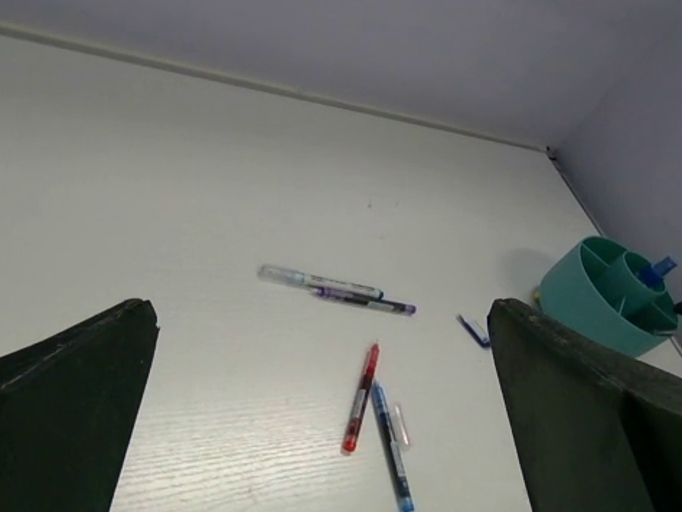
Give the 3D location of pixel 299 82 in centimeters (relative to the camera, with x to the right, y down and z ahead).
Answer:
(-6.0, -24.9, 80.7)

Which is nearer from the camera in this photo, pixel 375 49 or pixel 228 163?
pixel 228 163

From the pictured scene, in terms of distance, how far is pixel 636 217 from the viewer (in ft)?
3.086

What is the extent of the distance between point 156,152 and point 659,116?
0.794m

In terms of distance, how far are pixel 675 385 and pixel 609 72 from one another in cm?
101.6

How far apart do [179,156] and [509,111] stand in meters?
0.608

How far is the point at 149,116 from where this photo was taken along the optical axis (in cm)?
62.3

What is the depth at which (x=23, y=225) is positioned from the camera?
0.472 m

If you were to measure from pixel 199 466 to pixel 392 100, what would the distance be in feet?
2.105

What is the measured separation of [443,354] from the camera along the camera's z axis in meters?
0.593

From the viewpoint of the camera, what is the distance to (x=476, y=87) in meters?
0.905

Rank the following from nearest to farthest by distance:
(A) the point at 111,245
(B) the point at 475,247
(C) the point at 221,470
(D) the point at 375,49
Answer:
(C) the point at 221,470
(A) the point at 111,245
(B) the point at 475,247
(D) the point at 375,49

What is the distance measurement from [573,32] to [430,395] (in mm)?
636

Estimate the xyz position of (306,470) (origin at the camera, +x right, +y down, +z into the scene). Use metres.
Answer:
(-0.027, 0.170, 0.447)

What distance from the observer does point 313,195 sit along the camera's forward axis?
663 mm

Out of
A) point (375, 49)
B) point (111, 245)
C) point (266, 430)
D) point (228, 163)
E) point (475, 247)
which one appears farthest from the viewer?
point (375, 49)

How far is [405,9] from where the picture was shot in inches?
29.78

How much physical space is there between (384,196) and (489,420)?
0.302m

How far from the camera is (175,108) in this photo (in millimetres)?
649

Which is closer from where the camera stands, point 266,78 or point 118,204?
point 118,204

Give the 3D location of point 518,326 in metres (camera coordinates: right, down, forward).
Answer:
(0.041, 0.016, 0.129)

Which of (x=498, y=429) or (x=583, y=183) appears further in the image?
(x=583, y=183)

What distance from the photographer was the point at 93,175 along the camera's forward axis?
53.7 cm
